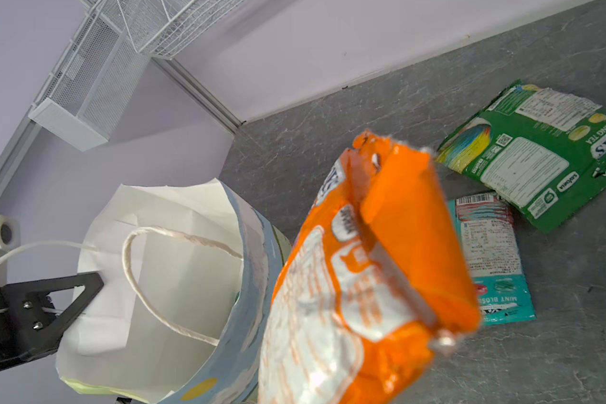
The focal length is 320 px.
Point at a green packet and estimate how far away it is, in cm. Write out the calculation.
Location: (548, 154)
Edges: (505, 89), (594, 196)
Size in the image = sqrt((594 - 505)**2 + (196 - 89)**2) = 139 px
Physical size ~ 15.5 cm
Distance from the camera = focal length * physical size / size in the image = 320 * 15.5 / 139 = 35.7 cm
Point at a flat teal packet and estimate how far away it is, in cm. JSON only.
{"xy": [494, 263], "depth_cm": 32.3}
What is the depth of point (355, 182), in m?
0.082
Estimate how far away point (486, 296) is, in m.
0.315
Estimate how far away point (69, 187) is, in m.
0.662
